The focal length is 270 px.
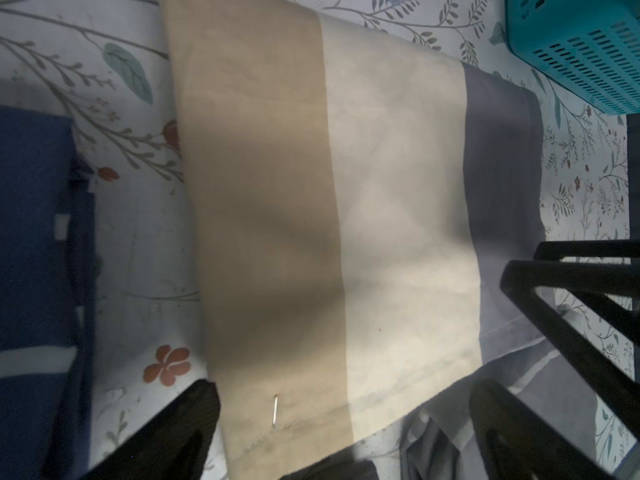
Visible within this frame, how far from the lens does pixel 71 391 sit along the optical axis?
98 millimetres

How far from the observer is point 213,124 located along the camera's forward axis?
0.11 meters

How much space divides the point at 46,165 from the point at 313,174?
0.287ft

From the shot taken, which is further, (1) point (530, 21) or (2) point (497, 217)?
(1) point (530, 21)

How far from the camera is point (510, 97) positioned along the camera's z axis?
0.638 ft

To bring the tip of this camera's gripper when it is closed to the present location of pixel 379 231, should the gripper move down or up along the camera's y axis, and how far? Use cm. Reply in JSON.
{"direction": "up", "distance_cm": 5.4}

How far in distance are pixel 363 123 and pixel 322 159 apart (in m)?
0.03

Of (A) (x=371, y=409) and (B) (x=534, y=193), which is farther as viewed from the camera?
(B) (x=534, y=193)

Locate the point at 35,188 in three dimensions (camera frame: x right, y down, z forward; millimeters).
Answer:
(-83, -14, 86)

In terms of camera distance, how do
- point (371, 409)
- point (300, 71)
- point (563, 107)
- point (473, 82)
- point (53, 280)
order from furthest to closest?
point (563, 107) > point (473, 82) > point (371, 409) > point (300, 71) > point (53, 280)

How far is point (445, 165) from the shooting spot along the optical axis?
0.16 meters

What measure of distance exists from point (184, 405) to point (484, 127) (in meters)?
0.22

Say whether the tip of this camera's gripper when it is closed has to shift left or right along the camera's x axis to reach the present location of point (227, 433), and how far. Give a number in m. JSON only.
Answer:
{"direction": "left", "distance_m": 0.046}

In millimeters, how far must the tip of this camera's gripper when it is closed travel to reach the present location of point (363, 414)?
64

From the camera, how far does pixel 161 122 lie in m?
0.12

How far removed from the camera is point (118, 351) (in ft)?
0.37

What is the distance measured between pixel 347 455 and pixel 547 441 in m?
0.13

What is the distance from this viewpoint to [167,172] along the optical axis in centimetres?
12.1

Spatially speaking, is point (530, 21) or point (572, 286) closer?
point (572, 286)

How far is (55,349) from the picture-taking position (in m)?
0.09

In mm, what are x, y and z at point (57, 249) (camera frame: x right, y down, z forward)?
(-84, 3, 93)

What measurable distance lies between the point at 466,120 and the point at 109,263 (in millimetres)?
206

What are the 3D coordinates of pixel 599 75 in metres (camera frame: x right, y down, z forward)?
(0.292, -0.161, 0.256)

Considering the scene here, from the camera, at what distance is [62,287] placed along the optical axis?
9.4 cm

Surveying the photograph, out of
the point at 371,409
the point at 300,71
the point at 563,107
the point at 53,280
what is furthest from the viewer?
the point at 563,107

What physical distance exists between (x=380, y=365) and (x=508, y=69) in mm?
282

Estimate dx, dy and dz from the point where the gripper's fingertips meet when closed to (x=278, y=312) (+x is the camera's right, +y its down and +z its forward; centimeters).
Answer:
(-2.5, -2.0, 2.6)
